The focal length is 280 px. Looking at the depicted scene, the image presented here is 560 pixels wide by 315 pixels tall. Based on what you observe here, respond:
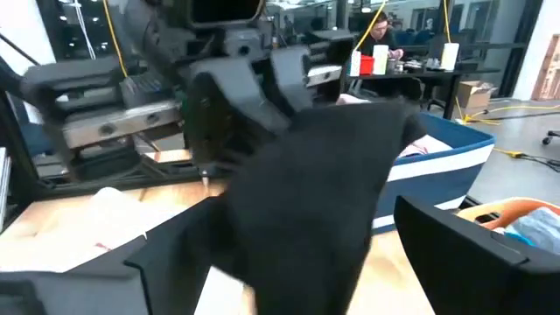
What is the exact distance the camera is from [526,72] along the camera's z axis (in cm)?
407.7

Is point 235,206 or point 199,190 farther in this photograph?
point 199,190

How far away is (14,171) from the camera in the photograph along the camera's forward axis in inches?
18.90

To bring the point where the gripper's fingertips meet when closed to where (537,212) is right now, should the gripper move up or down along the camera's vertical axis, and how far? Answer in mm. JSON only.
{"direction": "down", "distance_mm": 47}

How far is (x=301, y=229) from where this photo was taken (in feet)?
0.287

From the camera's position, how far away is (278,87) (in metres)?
0.145

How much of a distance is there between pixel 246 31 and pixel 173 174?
18.42 inches

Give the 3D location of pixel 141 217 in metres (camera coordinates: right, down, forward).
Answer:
(-0.225, 0.092, 0.438)

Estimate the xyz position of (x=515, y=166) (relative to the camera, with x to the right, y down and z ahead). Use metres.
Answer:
(2.022, 0.072, 2.463)

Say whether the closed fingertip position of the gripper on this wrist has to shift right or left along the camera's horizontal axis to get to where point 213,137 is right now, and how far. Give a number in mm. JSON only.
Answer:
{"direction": "left", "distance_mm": 47}

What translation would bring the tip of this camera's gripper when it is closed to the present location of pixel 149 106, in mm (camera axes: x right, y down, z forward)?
(-78, -44, 30)

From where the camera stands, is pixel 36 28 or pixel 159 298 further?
pixel 36 28

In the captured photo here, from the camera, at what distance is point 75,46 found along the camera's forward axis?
304.4 cm

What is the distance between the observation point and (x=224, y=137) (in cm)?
14.8

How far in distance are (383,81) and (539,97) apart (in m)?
2.983

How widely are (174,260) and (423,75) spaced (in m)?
2.845

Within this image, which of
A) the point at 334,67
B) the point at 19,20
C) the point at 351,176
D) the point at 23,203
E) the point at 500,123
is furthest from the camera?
the point at 500,123

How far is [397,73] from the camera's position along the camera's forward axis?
236.0cm

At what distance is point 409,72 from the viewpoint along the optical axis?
2.498m

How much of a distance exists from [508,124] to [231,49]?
430.3cm

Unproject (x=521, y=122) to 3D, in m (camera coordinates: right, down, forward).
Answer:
(2.969, -0.458, 3.521)

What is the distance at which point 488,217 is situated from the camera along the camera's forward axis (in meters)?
0.359

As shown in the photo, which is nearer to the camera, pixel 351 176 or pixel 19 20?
pixel 351 176

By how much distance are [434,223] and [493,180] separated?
2711mm

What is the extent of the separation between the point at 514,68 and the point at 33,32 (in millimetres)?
5938

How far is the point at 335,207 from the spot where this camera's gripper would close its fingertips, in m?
0.022

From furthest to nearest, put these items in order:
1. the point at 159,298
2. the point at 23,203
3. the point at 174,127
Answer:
the point at 23,203, the point at 174,127, the point at 159,298
